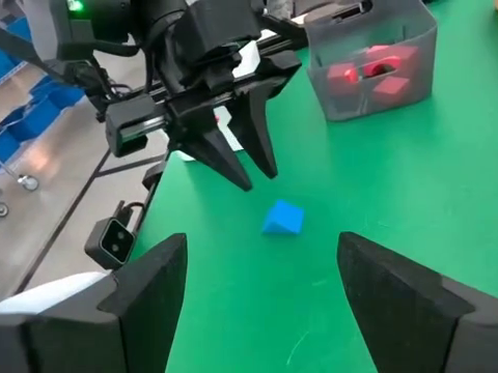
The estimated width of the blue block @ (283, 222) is 3.4 cm.
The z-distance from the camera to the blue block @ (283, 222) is 31.1 cm.
